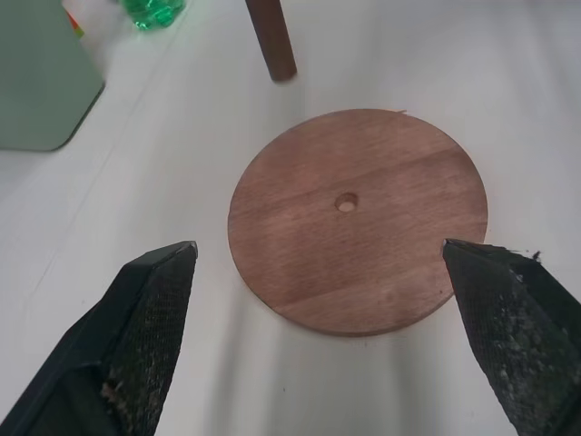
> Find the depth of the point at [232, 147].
Approximately 26.1 centimeters.
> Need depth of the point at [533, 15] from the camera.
The depth is 24.1 centimeters.
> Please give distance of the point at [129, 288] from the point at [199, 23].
About 37.0 centimeters apart.
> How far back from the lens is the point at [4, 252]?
Looks like 28.0 centimeters.
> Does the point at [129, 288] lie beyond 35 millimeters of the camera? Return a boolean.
True
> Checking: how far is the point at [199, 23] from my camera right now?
It's roughly 36.4 centimeters from the lens.
